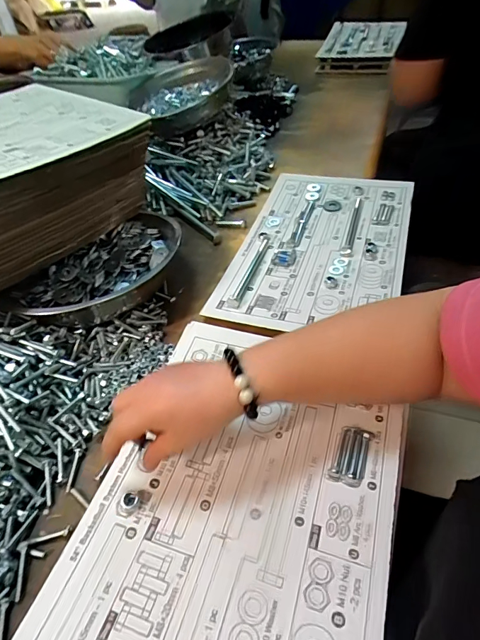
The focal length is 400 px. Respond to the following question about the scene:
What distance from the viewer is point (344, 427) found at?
1.182ft

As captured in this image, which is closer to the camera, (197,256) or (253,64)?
(197,256)

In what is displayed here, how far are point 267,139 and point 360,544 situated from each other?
2.724ft

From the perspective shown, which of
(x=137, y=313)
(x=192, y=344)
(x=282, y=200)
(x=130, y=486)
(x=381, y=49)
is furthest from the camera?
(x=381, y=49)

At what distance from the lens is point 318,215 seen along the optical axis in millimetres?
666

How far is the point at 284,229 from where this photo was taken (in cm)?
64.3

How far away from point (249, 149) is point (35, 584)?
29.46 inches

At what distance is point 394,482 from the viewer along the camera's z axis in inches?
12.98

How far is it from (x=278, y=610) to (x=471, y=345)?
0.741 feet

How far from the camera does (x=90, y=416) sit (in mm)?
429

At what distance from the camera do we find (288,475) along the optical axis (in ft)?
1.116

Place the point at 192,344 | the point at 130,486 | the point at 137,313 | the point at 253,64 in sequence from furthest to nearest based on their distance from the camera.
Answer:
the point at 253,64
the point at 137,313
the point at 192,344
the point at 130,486

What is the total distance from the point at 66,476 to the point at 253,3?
1700 mm

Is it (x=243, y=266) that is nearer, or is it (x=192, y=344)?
(x=192, y=344)

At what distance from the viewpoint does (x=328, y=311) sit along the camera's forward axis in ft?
1.649

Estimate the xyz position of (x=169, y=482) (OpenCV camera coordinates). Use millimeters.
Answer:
(-62, 142, 347)

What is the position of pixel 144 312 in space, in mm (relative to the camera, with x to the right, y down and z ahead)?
(-126, -10, 525)

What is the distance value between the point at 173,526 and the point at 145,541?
0.079 feet

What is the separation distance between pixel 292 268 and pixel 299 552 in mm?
371

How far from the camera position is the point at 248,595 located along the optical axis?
0.935 feet

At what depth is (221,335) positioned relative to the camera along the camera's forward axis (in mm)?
447

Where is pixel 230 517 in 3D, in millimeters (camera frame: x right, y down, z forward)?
(-8, 161, 322)

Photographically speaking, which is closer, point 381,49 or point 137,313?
point 137,313
